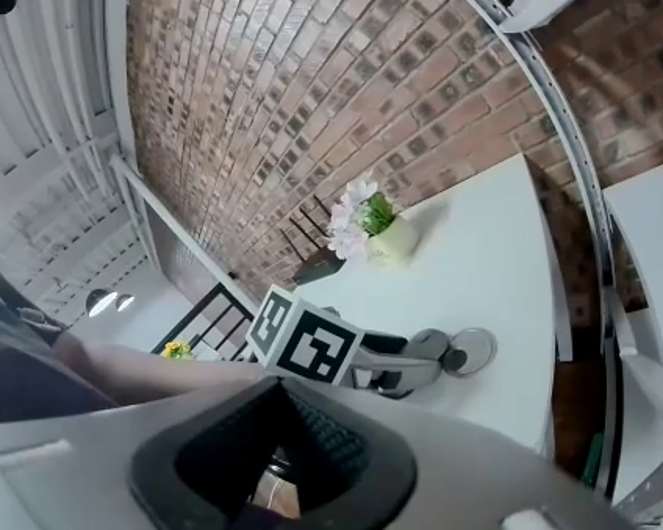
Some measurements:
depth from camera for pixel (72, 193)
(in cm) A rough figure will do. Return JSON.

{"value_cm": 162}

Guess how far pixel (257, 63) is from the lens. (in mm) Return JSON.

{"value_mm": 601}

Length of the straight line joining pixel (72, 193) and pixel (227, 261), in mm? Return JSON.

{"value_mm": 2123}

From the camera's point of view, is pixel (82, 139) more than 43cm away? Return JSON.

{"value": true}

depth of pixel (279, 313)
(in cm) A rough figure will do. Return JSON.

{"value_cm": 19}

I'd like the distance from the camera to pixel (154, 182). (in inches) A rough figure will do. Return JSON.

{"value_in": 68}

